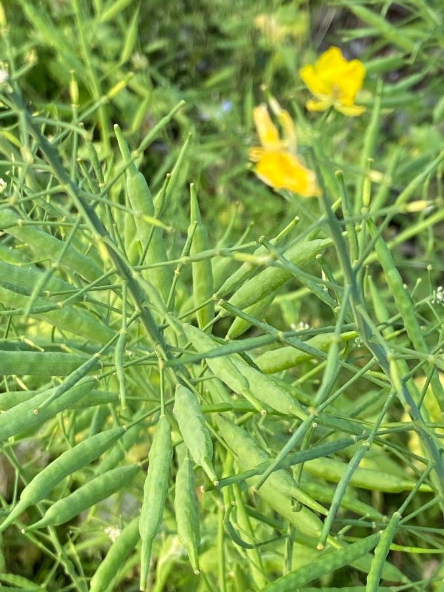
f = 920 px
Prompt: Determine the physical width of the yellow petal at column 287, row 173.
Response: 1.0 cm

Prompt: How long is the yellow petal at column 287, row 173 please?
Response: 1.8 cm

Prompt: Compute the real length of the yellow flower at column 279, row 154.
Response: 2.7 cm

